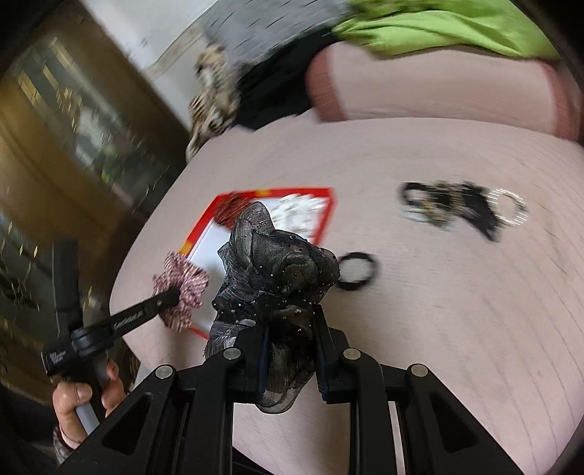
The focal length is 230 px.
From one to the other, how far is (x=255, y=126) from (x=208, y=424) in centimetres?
75.7

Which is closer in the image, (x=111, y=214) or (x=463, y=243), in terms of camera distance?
(x=463, y=243)

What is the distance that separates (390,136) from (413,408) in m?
0.472

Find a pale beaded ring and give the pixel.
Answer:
(509, 206)

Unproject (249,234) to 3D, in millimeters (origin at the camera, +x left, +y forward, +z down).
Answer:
(20, 112, -9)

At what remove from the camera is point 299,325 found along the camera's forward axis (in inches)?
3.64

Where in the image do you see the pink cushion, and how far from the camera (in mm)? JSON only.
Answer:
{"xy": [438, 329], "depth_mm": 183}

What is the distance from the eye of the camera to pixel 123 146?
80.3 cm

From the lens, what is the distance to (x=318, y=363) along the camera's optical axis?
76 mm

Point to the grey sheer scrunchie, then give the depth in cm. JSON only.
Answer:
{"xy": [277, 270], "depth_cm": 10.4}

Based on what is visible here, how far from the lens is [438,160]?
296 millimetres

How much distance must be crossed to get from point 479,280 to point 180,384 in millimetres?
282

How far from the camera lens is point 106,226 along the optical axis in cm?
81.3

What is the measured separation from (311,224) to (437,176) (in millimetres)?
219

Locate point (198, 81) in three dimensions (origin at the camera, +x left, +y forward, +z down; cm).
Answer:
(46.3, 83.5, -87.8)

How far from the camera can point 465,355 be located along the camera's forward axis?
153 mm

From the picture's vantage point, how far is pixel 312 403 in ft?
0.635

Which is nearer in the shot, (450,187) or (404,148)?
(450,187)

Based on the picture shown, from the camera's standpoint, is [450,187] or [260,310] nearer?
[260,310]

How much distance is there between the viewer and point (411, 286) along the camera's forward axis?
223 mm
